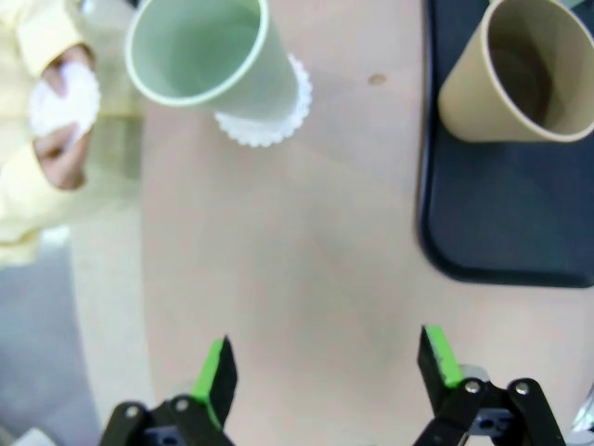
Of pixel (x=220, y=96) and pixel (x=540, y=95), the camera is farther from pixel (x=540, y=95).
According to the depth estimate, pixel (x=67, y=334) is 154.1 cm from the camera.
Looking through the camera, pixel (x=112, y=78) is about 46.6 cm away.
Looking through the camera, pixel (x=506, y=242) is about 28.7 cm away.
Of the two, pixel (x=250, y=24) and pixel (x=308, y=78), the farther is pixel (x=308, y=78).
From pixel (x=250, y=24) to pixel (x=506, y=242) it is 29.8 cm.
